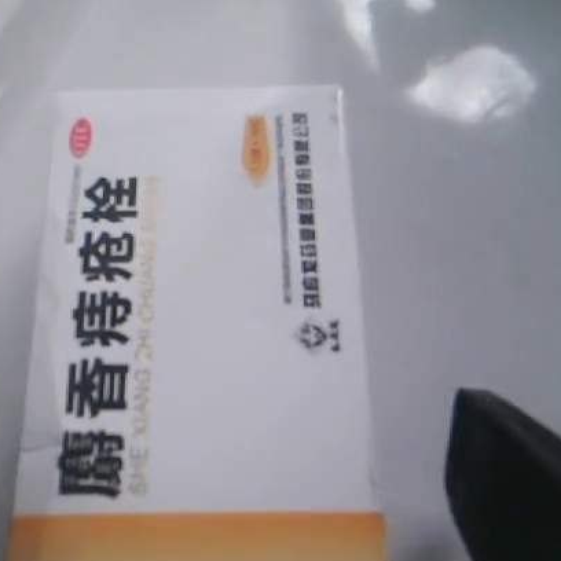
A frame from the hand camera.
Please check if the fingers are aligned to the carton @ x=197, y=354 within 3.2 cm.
yes
